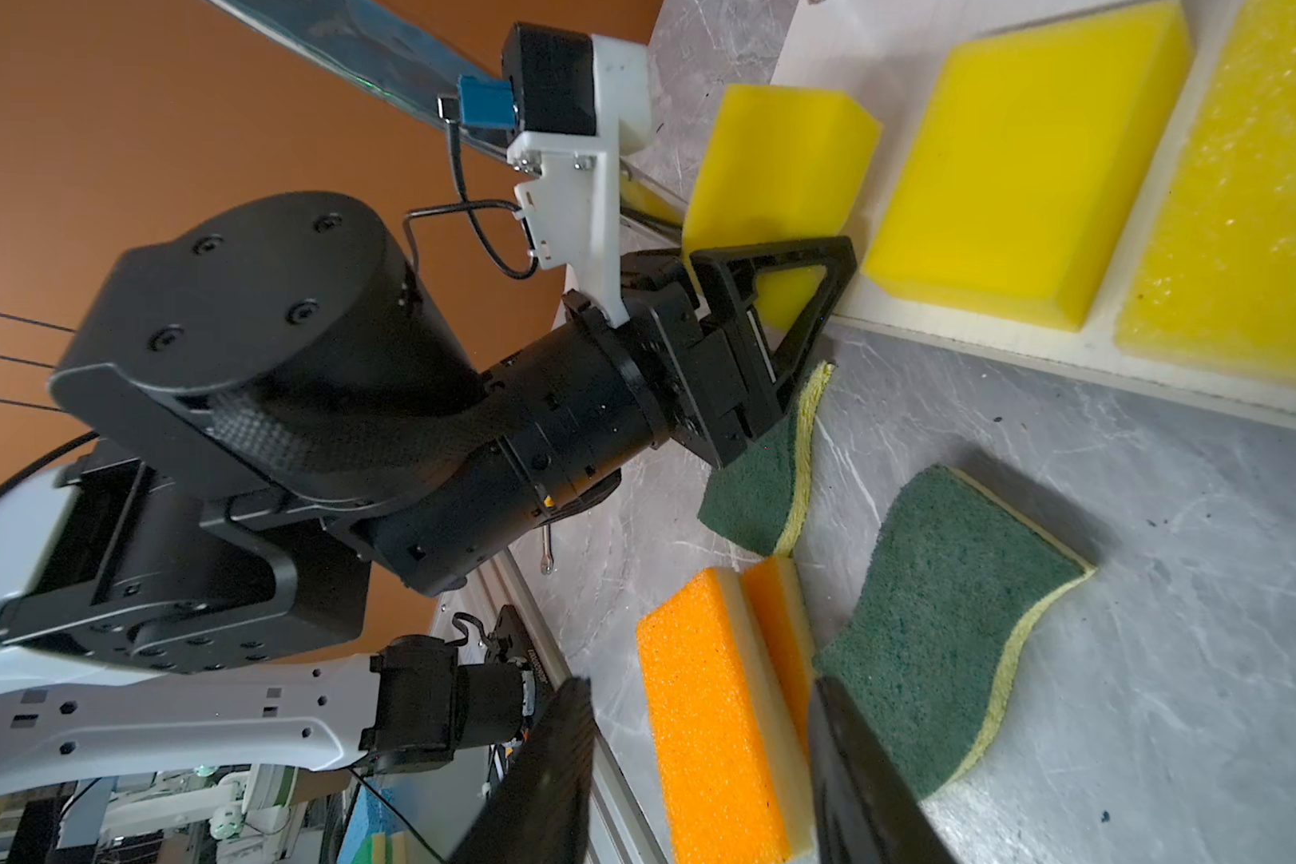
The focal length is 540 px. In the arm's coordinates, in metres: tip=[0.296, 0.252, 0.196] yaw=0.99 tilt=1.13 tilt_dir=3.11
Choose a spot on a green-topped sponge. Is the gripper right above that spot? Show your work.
Green-topped sponge: pixel (968, 570)
Going straight down, the gripper lands at: (1059, 671)
Offset right in the image ≈ -0.017 m
Offset up in the image ≈ 0.035 m
Image right, in the arm's axes = (cos(yaw), sin(yaw)) = (cos(0.99), sin(0.99)) = (0.549, 0.836)
Image up, in the arm's axes = (-sin(yaw), cos(yaw)) = (-0.836, 0.549)
Move = offset right × image right + offset up × image up = -0.017 × (0.549, 0.836) + 0.035 × (-0.836, 0.549) = (-0.039, 0.005) m
Target = tip + move = (0.296, 0.252) + (-0.039, 0.005) = (0.257, 0.257) m
Length of the move = √((-0.039)² + 0.005²) = 0.039 m
Lined up (within 0.02 m)? 0.039 ≥ 0.02, so no
